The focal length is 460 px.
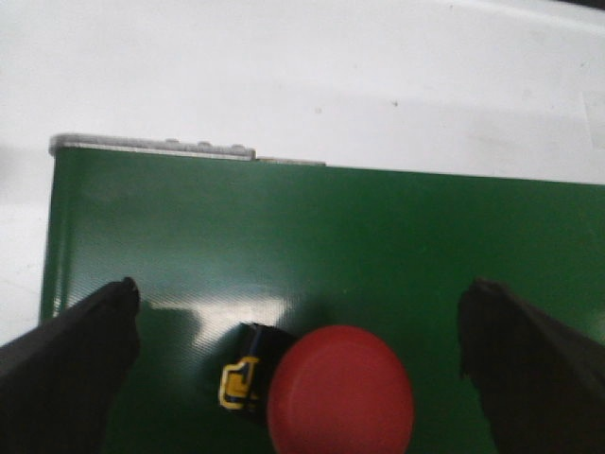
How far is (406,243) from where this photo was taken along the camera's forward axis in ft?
0.687

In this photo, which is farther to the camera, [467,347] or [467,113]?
[467,113]

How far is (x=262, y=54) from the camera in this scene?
0.292 meters

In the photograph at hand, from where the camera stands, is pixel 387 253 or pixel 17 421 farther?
pixel 387 253

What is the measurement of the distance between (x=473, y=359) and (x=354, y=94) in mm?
229

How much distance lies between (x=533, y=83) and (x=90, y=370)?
0.355 meters

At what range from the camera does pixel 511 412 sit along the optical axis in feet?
0.280

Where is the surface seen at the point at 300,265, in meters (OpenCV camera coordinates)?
(-0.001, 0.025, 0.195)

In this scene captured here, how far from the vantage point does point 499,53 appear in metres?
0.344

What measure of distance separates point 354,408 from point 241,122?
0.643 feet

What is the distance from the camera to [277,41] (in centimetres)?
29.7

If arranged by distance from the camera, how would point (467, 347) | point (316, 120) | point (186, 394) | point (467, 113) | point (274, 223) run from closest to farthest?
point (467, 347) < point (186, 394) < point (274, 223) < point (316, 120) < point (467, 113)

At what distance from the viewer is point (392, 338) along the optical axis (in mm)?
198

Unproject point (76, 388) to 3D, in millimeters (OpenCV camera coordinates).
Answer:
(-39, 31, 80)

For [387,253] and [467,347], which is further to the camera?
[387,253]

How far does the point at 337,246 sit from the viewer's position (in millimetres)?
201

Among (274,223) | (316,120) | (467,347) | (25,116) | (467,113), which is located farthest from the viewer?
(467,113)

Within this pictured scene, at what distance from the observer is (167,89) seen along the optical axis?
0.271 m

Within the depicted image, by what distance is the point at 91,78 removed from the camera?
26.1 centimetres

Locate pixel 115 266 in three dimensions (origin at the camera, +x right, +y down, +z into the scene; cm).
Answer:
(-7.1, 2.3, 17.6)

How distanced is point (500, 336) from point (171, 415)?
5.00 inches

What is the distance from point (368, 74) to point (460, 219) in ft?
0.439

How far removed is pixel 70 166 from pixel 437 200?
158 millimetres
